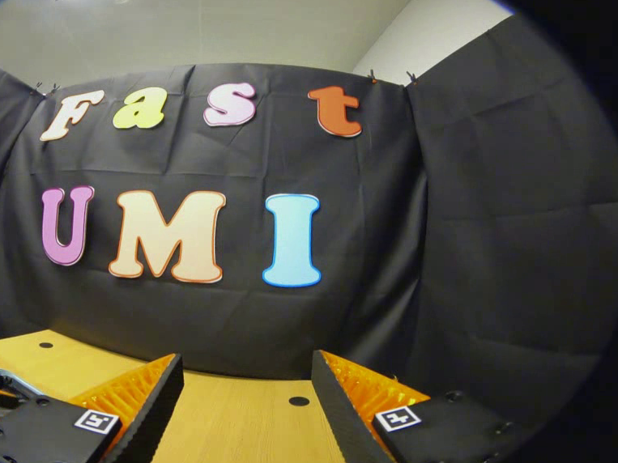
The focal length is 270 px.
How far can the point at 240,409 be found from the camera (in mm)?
495

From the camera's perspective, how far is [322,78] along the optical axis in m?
0.940

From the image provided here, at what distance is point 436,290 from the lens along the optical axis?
2.647 feet

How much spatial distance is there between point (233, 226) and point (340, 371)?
2.235 ft

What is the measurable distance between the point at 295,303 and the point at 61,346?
2.777 feet

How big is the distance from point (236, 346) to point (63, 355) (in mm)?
595

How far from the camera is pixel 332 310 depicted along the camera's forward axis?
772 mm

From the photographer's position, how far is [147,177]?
71.1cm

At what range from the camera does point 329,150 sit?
874 millimetres

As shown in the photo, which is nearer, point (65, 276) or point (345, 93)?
point (65, 276)

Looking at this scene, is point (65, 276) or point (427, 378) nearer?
point (65, 276)

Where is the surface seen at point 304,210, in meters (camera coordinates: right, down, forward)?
(-0.011, -0.076, 0.810)

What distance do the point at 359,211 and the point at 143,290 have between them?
741mm

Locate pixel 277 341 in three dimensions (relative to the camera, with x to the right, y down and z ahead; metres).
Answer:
(-0.082, 0.380, 0.720)

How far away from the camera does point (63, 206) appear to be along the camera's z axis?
0.604 meters

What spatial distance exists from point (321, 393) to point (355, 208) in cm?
75.3

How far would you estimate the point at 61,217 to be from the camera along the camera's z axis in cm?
59.7

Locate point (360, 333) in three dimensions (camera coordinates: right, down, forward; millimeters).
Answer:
(193, 387, 814)

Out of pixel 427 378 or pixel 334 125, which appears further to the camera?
pixel 334 125

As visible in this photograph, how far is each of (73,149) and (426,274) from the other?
1449 millimetres

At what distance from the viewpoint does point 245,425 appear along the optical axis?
42.7 cm
